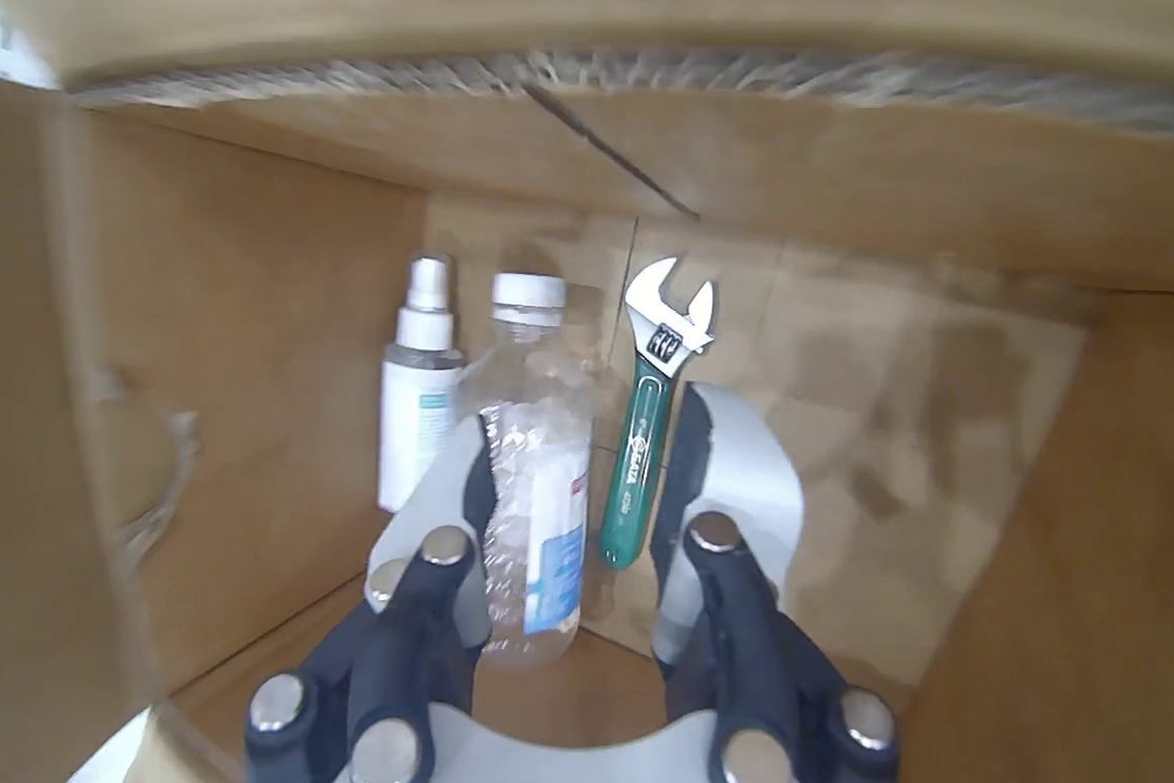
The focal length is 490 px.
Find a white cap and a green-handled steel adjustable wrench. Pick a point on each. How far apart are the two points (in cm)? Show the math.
White cap: at (521, 296), depth ≈ 19.0 cm
Green-handled steel adjustable wrench: at (666, 337), depth ≈ 20.9 cm
Gap in the image plane ≈ 6.1 cm
Depth gap = 20.9 − 19.0 = 1.9 cm
Straight-line distance = √(gap in the image plane² + depth gap²) = √(6.1² + 1.9²) = 6.4 cm
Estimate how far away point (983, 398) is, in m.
0.175
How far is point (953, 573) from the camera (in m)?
0.192
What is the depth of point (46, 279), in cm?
12.2
